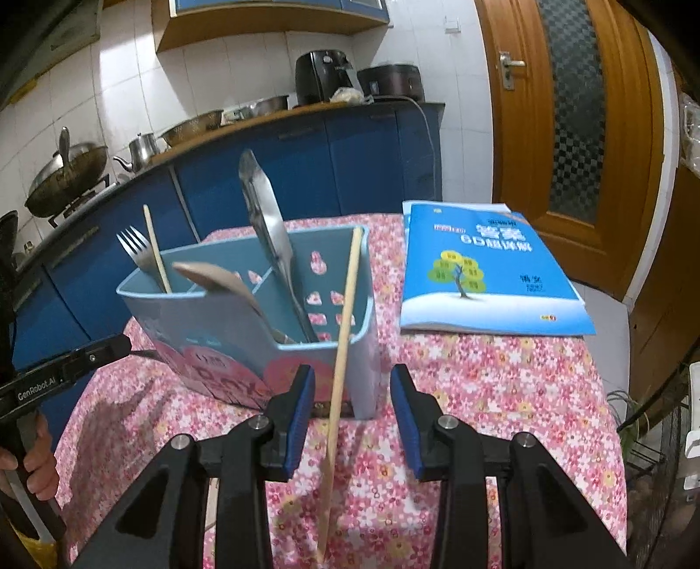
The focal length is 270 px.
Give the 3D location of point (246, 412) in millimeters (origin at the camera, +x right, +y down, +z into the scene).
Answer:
(-81, 84, 187)

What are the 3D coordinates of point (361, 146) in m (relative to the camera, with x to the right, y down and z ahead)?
(0.038, -0.554, 0.829)

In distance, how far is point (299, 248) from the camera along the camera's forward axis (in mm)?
166

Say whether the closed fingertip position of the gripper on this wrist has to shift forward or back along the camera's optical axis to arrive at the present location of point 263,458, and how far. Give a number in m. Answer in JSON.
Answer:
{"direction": "back", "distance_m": 0.064}

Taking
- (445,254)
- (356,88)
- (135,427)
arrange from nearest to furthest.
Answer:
(135,427) → (445,254) → (356,88)

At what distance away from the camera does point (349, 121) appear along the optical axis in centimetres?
74.2

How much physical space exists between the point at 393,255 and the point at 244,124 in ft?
1.704

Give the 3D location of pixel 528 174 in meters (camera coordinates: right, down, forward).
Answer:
(0.779, -0.570, 0.887)

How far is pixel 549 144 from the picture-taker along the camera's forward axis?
73.9 centimetres

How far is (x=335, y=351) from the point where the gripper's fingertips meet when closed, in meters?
0.016

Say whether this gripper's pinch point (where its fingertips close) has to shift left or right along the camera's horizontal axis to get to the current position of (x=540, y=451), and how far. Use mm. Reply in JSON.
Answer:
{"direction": "right", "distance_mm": 54}

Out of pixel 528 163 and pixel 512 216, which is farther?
pixel 528 163

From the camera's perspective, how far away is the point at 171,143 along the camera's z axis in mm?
576

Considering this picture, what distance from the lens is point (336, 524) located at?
0.117 meters

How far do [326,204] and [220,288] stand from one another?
78.7cm

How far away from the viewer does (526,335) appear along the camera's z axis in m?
0.196

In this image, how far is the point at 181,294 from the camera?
4.73 inches

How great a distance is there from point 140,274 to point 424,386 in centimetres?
25.1

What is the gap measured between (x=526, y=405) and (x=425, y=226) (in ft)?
0.877

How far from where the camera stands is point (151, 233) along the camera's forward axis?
0.598 ft

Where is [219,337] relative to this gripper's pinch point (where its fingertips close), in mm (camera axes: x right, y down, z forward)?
(-73, -18, 4)

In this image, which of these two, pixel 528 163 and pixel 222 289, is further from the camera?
pixel 528 163

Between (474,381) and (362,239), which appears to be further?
(474,381)

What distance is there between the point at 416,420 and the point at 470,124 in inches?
56.32

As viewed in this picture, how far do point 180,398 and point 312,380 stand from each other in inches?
6.94

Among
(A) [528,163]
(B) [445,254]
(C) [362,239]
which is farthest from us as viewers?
(A) [528,163]

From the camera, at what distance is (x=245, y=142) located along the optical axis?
548 millimetres
